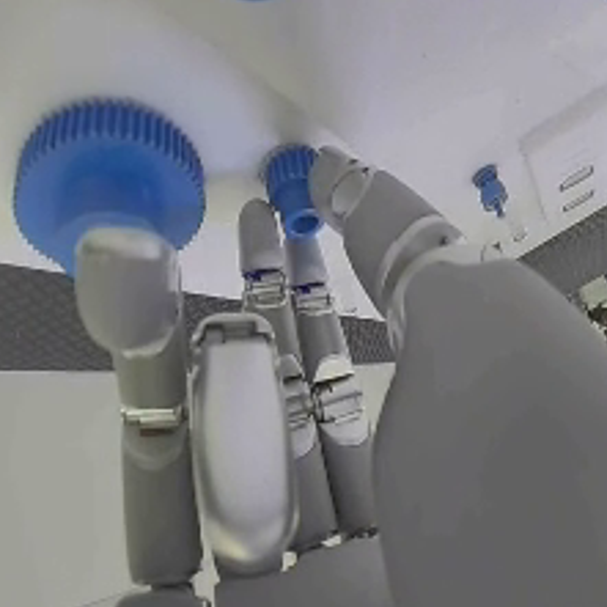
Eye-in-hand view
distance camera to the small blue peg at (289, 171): 12.5cm.
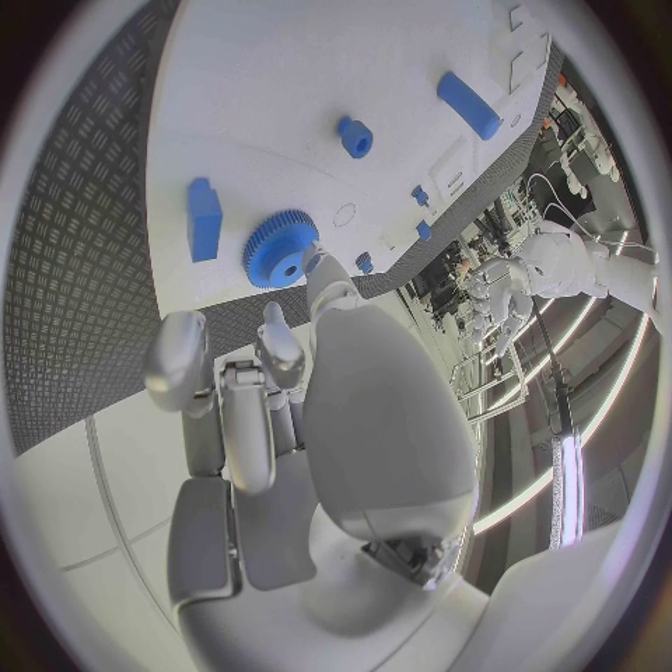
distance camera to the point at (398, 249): 32.4cm.
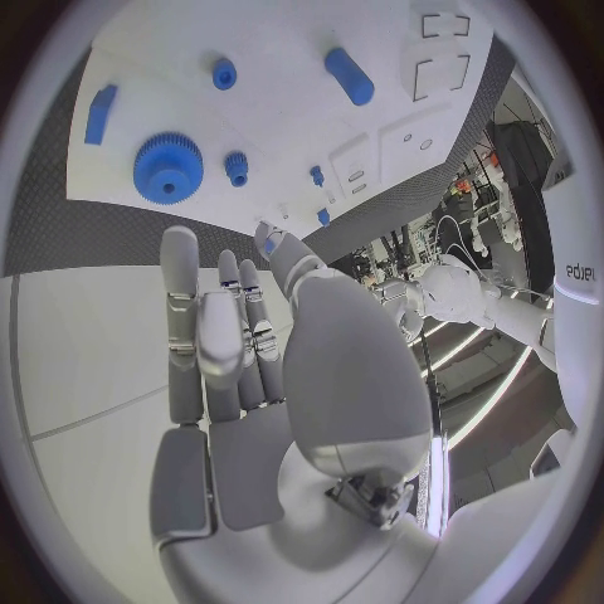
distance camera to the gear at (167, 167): 9.2cm.
